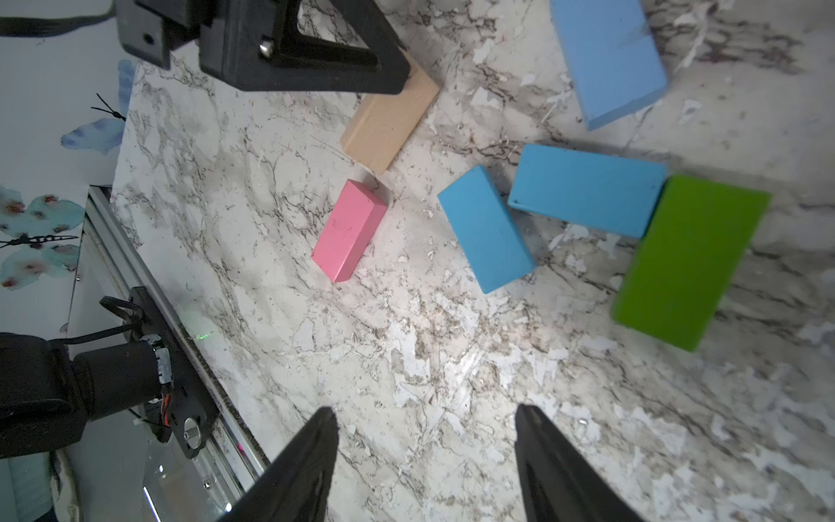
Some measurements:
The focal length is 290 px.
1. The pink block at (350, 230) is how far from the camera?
I'd estimate 19.3 centimeters.
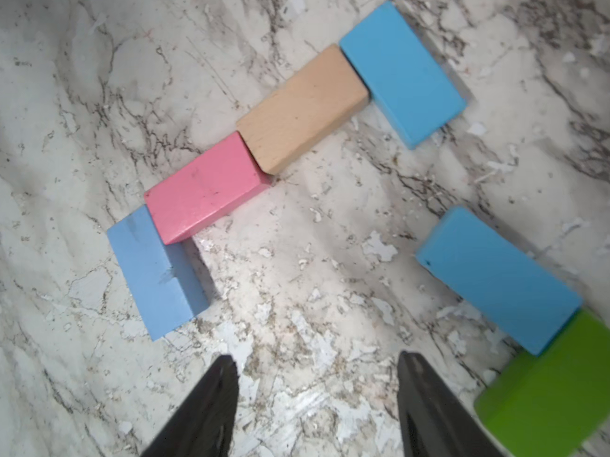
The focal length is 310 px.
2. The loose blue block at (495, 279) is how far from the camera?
I'd estimate 13.0 centimeters.
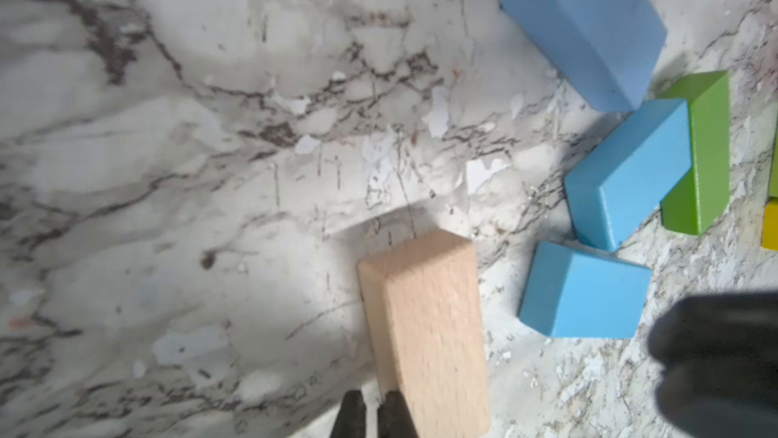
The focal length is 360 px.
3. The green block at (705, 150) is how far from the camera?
I'd estimate 15.2 centimeters.
